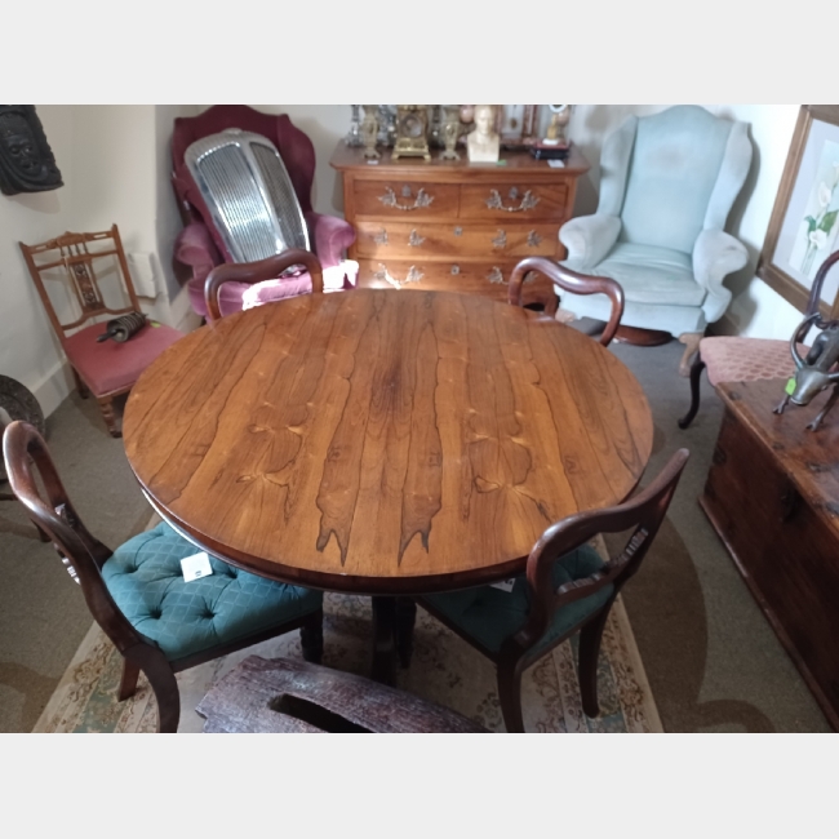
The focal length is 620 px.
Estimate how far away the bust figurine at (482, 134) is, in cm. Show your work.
Edges: (483, 104), (483, 162)
Real size ≈ 28.9 cm
Apparent size = 162 − 104 = 58 px
Distance = focal length × real size ÷ apparent size = 620 × 28.9 ÷ 58 = 308.9 cm
